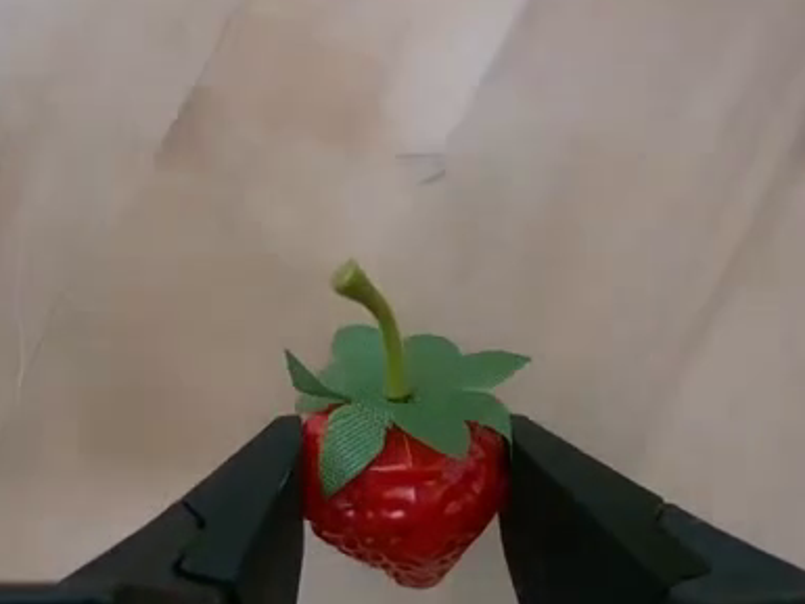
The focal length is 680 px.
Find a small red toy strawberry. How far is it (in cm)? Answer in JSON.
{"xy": [408, 425], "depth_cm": 9.5}
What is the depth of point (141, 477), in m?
0.123
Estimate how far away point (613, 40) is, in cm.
13.0
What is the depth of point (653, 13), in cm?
13.1
